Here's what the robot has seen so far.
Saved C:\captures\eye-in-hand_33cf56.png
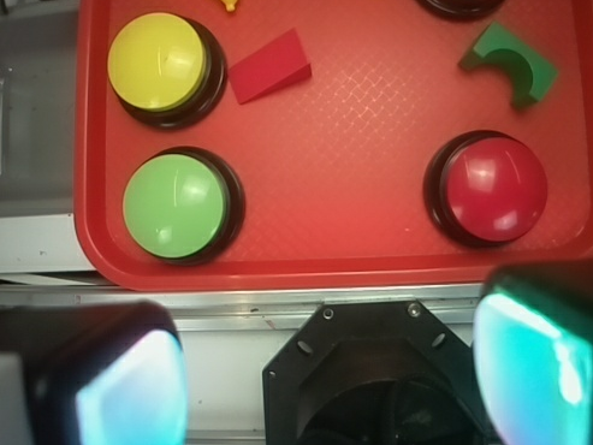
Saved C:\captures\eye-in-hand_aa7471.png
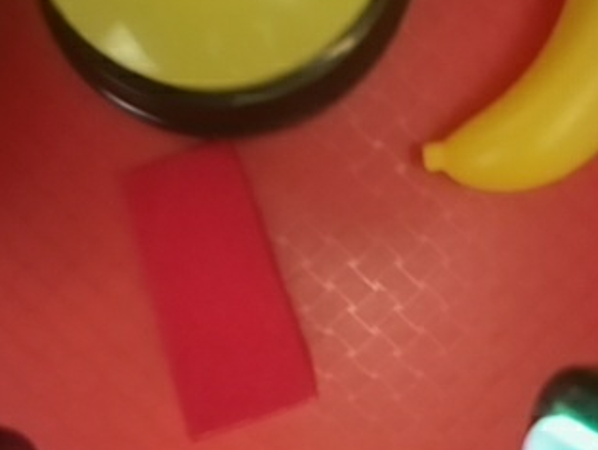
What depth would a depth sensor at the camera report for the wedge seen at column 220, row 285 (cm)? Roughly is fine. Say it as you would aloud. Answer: Fifteen centimetres
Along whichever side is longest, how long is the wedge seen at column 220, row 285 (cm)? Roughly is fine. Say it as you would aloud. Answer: Seven centimetres
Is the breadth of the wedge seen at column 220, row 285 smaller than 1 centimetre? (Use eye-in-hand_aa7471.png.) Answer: No
